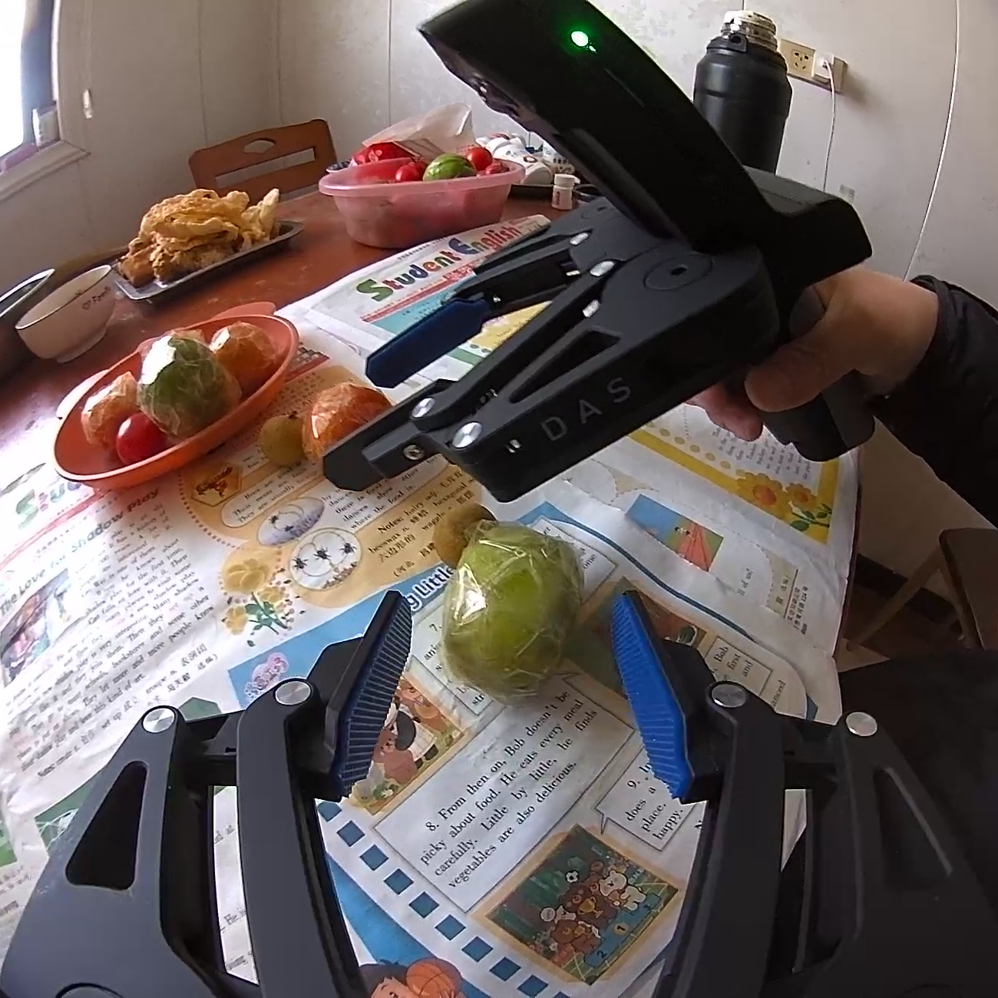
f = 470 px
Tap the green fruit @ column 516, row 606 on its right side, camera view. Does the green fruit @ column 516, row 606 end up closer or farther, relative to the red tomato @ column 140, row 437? closer
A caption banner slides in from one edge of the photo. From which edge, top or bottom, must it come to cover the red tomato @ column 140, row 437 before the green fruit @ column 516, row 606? top
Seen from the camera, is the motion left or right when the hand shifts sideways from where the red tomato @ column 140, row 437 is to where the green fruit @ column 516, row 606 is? right
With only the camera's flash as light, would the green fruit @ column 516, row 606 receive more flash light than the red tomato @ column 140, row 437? yes
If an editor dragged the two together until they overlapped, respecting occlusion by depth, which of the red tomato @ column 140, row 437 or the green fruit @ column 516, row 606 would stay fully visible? the green fruit
